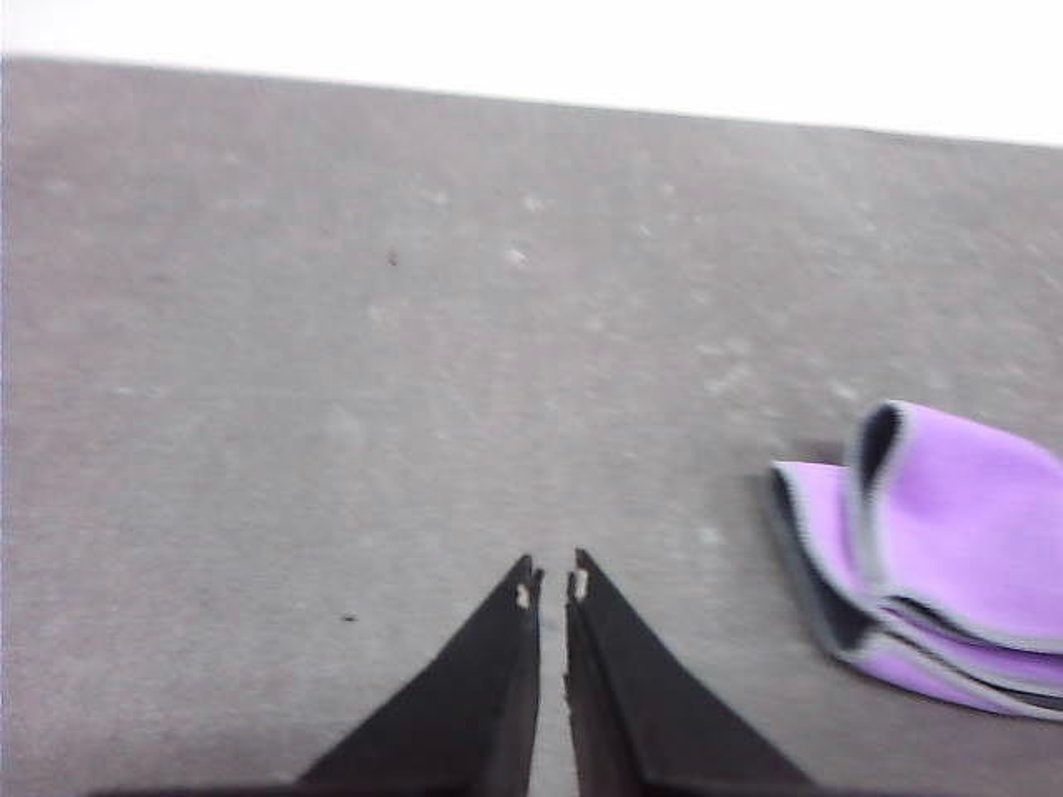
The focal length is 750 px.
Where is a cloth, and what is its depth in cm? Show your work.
Position in the image: (947, 557)
Endpoints: (916, 405), (916, 693)
Apparent size = 693 - 405 = 288 px
Real size ≈ 11.9 cm
Distance = focal length * real size / apparent size = 750 * 11.9 / 288 = 31.0 cm
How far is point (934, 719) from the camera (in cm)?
27.6
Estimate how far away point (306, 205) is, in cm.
50.1
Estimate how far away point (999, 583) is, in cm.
30.1
